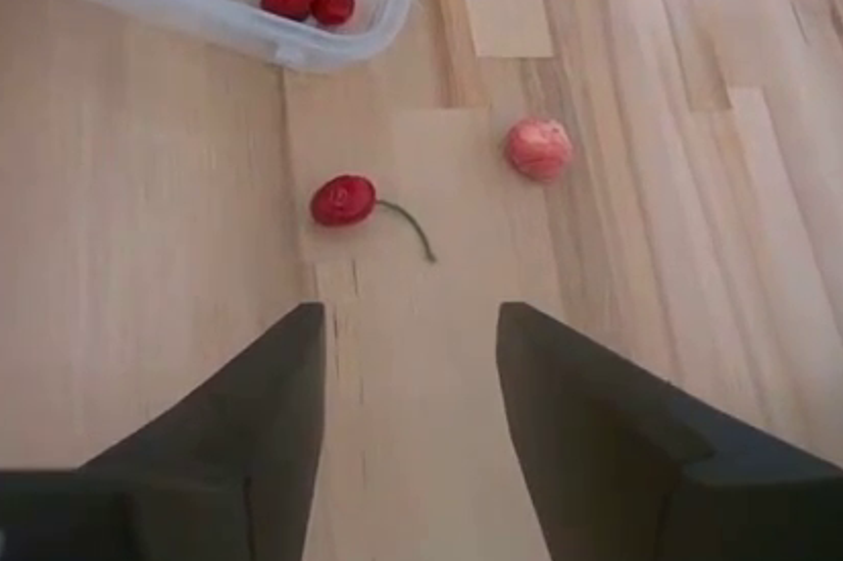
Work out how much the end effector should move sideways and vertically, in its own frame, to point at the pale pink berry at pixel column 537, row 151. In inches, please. right by 2.7 / down by 0.9
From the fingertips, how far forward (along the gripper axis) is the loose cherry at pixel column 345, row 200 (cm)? 14.9
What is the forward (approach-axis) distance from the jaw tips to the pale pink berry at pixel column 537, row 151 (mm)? 186
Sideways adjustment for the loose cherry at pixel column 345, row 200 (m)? left by 0.016
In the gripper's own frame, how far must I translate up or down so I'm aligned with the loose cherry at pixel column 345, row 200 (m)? down by 0.032
